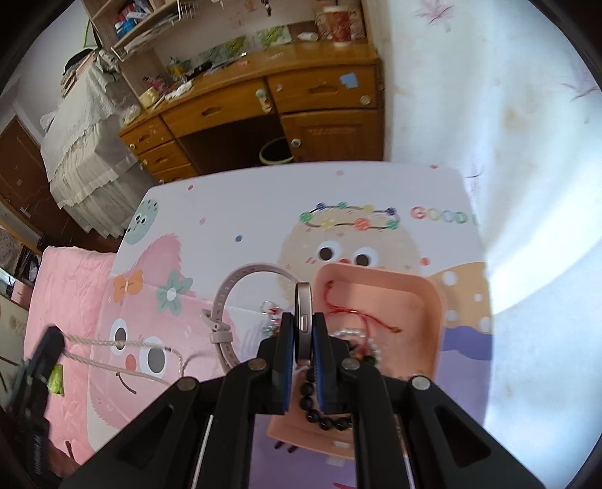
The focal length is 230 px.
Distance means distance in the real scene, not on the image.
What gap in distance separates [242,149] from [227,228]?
1039mm

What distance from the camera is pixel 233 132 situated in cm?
100.6

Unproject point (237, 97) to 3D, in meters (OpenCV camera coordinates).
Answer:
(-0.216, -0.547, 0.616)

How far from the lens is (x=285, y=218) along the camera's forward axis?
318 millimetres

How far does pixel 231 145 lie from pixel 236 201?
3.066 feet

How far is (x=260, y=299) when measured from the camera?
272 millimetres

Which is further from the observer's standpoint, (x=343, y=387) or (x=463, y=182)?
(x=463, y=182)

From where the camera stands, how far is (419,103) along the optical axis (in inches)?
10.57

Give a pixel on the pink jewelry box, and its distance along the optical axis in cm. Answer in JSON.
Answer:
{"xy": [433, 301], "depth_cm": 19.7}

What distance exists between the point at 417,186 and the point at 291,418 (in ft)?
1.108

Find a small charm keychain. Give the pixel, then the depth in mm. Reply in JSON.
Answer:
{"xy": [272, 314], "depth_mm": 261}

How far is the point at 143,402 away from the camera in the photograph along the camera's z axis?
0.238m

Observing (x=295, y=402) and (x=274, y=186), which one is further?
(x=274, y=186)

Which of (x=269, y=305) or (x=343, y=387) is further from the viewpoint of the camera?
(x=269, y=305)

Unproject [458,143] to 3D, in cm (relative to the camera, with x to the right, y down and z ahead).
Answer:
(25.2, -18.6, 27.4)

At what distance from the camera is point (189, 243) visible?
1.126 feet

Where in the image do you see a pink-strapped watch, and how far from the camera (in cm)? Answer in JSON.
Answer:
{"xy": [303, 312], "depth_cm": 11.2}

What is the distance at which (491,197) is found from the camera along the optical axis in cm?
19.4

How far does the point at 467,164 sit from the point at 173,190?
55.2cm

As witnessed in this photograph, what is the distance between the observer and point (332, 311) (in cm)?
24.1
